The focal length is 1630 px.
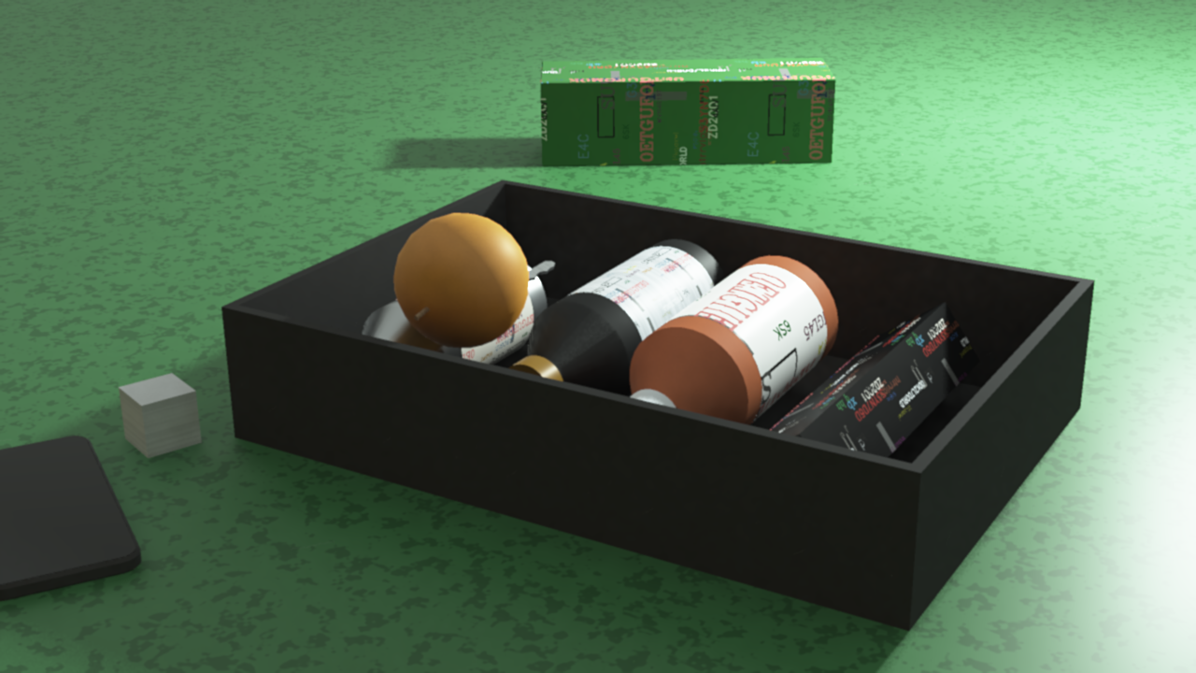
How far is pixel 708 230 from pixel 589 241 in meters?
0.09

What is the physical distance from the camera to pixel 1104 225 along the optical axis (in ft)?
3.90

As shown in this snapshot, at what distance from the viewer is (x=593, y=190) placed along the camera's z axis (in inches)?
50.52

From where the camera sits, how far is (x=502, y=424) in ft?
2.54

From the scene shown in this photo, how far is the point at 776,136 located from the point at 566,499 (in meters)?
0.64

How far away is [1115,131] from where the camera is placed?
1.43m

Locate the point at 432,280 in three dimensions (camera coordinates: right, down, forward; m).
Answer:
(-0.084, -0.028, 0.824)

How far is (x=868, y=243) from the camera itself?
929 millimetres

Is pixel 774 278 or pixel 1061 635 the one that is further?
pixel 774 278

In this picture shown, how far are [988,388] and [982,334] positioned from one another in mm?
172

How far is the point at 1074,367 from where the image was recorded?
2.843 feet

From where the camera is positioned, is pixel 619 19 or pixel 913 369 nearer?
pixel 913 369

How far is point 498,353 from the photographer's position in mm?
925

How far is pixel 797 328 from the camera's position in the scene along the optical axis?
85.1 cm

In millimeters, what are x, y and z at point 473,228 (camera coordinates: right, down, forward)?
(-64, -55, 833)

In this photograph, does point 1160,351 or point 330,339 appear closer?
point 330,339

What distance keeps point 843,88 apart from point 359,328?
30.81 inches
